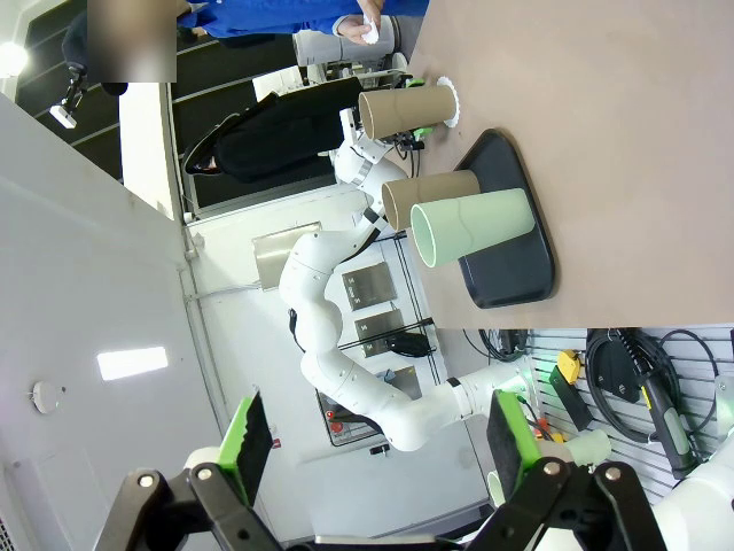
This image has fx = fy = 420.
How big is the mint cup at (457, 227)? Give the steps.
Physical size ≈ 16.6 cm
Edge pixels: (416, 238), (530, 209)
Size in pixels = sqrt((530 - 416)^2 + (238 - 209)^2) = 118 px
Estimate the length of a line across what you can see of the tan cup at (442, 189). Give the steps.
Physical size ≈ 16.7 cm
Edge pixels: (385, 209), (476, 178)
Size in pixels = sqrt((476 - 385)^2 + (209 - 178)^2) = 96 px
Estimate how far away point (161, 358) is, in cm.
293.4
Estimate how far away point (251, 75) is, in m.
4.372
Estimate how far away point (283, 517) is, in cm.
388.0
